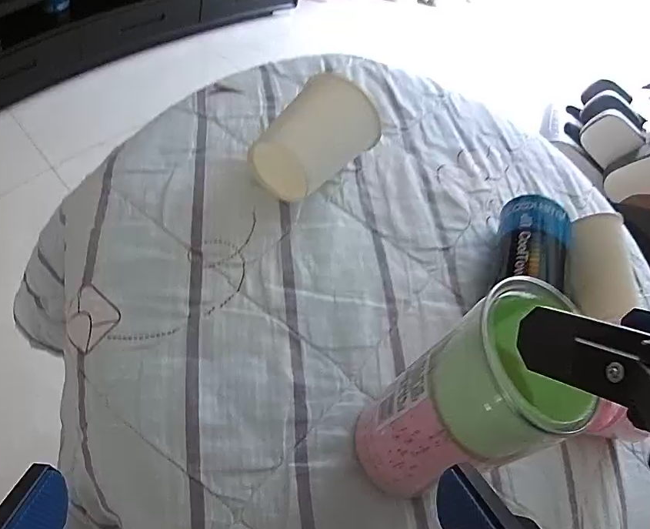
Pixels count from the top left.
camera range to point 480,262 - 0.375 m
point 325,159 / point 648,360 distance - 0.271 m
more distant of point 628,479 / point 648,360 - Point 628,479
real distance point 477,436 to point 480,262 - 0.221 m
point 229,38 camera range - 1.780 m
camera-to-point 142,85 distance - 1.487 m
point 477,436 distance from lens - 0.176 m
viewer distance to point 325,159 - 0.336 m
